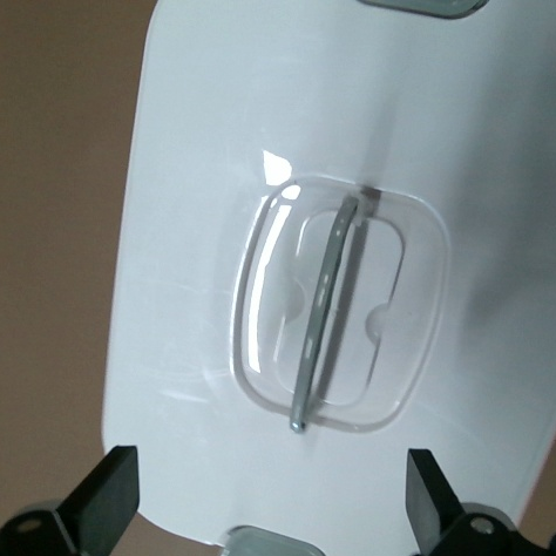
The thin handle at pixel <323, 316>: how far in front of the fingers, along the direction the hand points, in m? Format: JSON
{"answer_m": 0.060}
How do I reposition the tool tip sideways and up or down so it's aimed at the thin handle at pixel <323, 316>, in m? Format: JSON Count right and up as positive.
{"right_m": 0.020, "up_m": 0.043}
